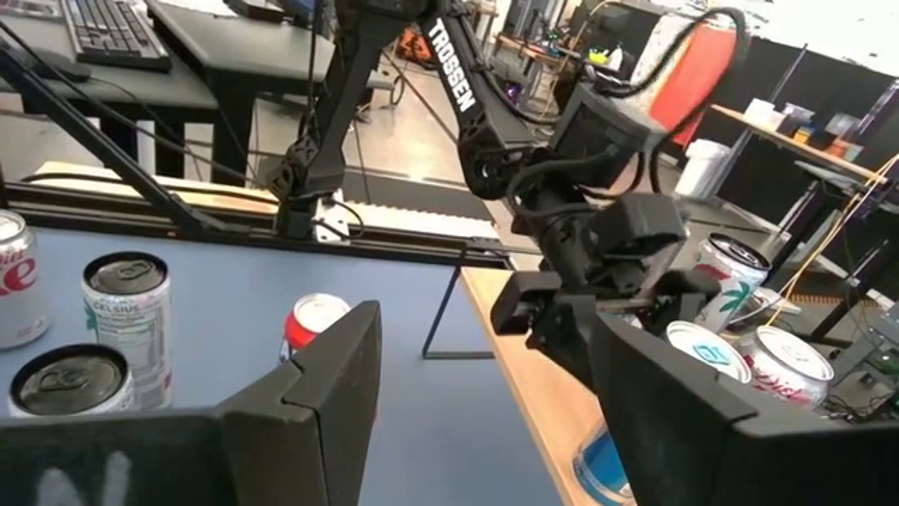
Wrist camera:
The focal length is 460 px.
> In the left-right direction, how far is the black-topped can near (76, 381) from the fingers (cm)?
23.5 cm left
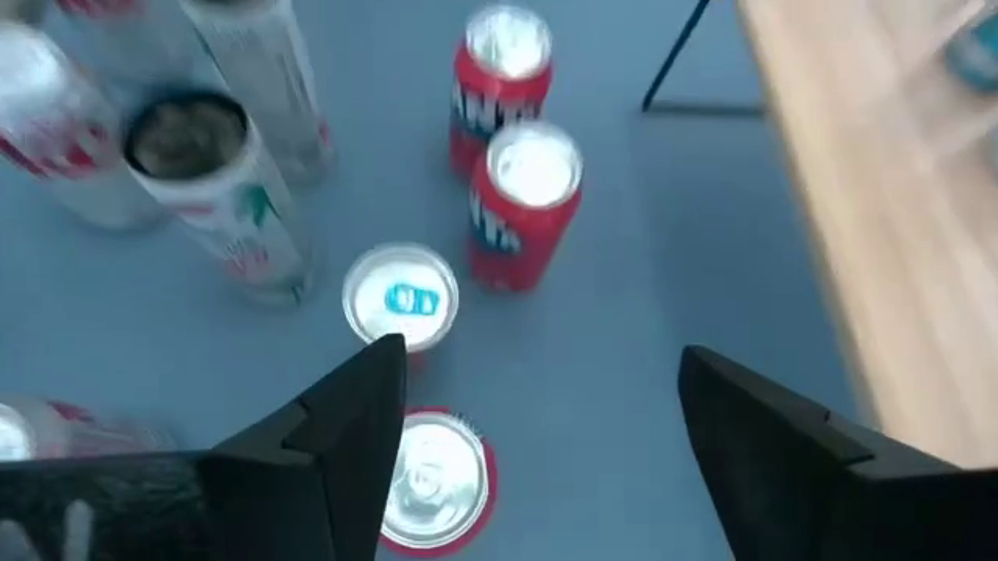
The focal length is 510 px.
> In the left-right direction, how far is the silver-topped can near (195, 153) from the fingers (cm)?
15.6 cm left
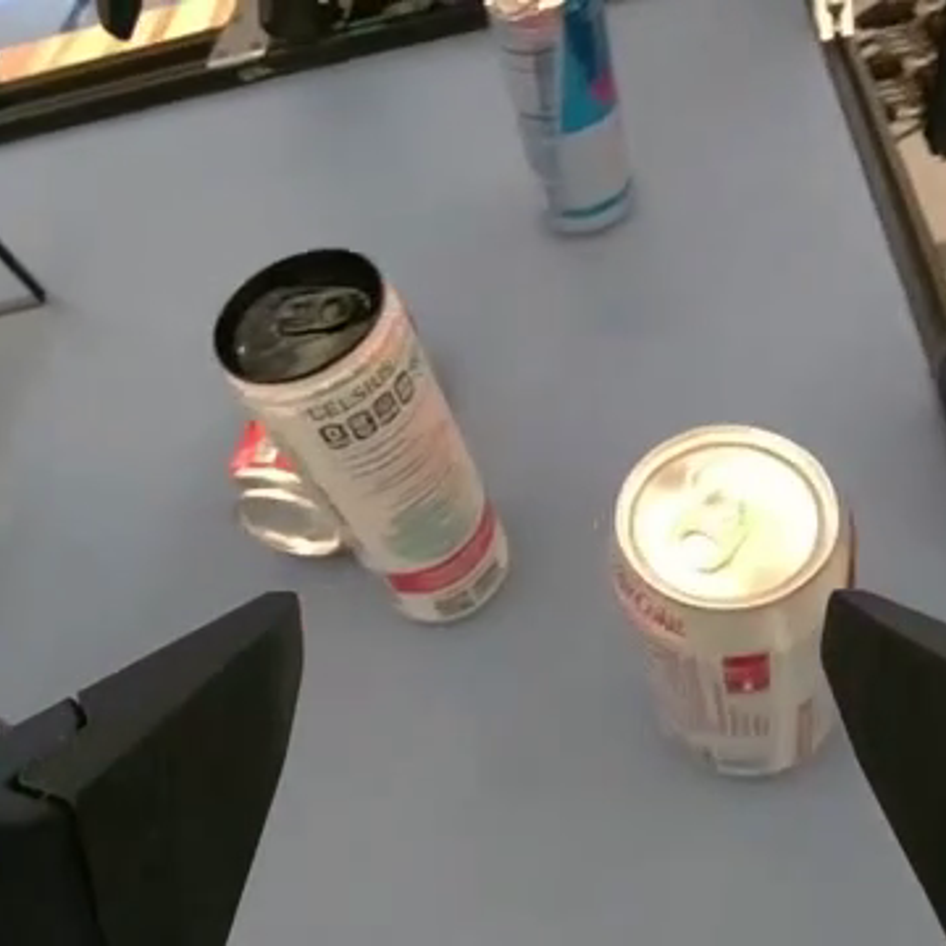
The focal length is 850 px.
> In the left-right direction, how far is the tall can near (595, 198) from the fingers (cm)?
4.9 cm right
